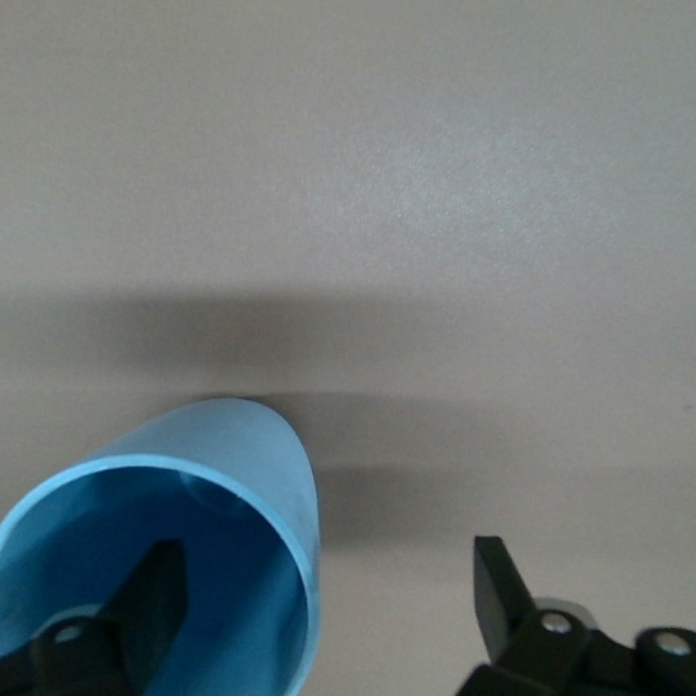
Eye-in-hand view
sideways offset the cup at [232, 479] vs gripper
Left: 0.8 in
